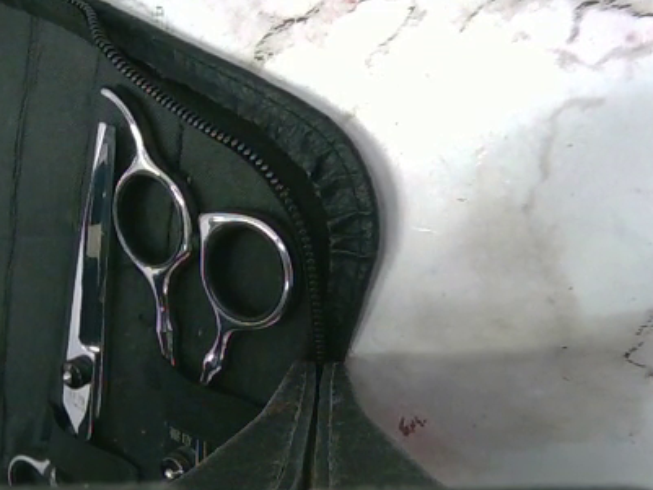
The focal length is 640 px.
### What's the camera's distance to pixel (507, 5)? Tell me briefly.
Along the camera's viewing axis, pixel (507, 5) is 11.5 cm out.

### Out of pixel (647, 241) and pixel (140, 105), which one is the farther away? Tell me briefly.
Of pixel (647, 241) and pixel (140, 105), the one with the larger depth is pixel (140, 105).

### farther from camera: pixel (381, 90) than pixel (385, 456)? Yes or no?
Yes.

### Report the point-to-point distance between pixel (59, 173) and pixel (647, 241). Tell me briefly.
The segment joining pixel (59, 173) and pixel (647, 241) has a length of 14.3 cm.

